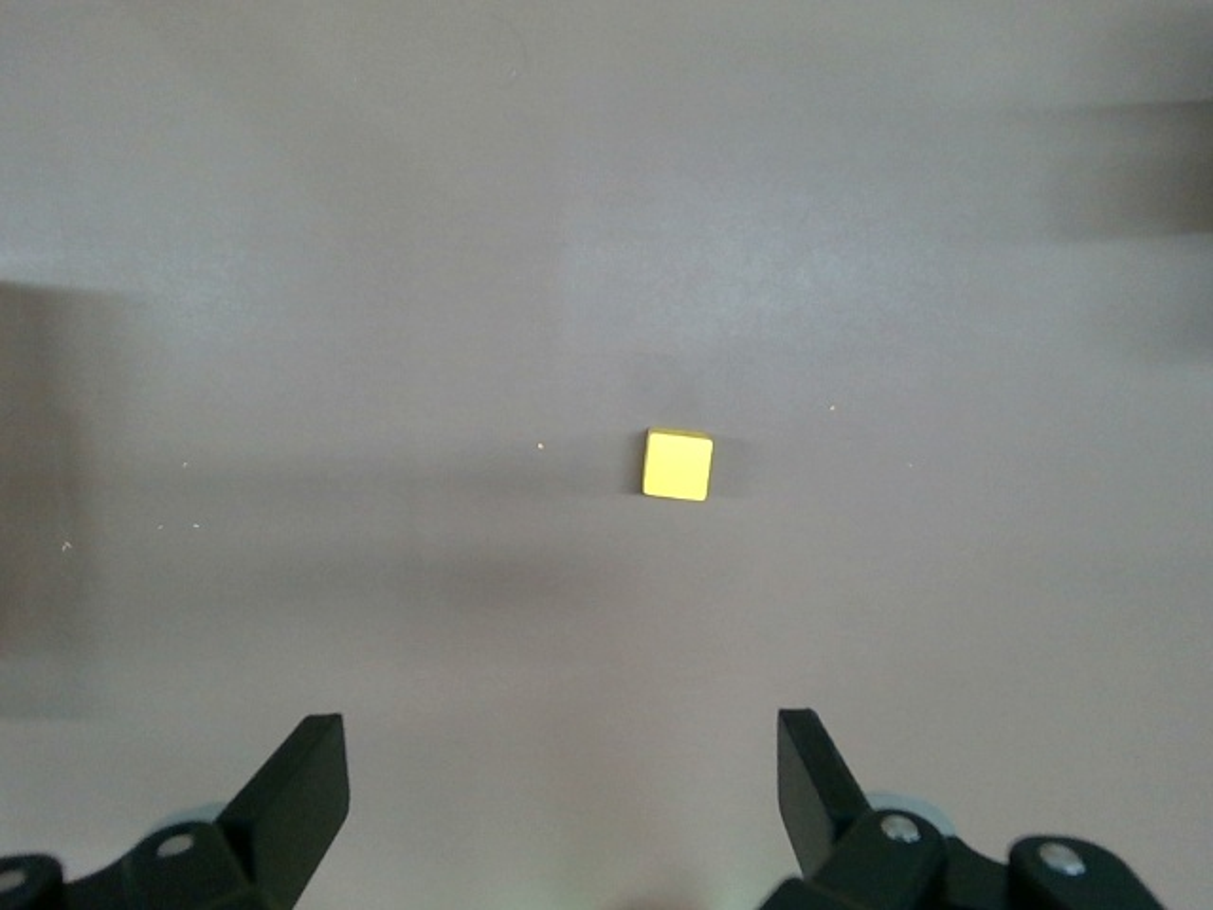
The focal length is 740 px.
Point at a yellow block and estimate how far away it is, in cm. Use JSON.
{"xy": [675, 454], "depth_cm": 57.2}
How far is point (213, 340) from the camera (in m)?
0.621
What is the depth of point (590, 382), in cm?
61.4
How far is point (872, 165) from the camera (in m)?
0.580
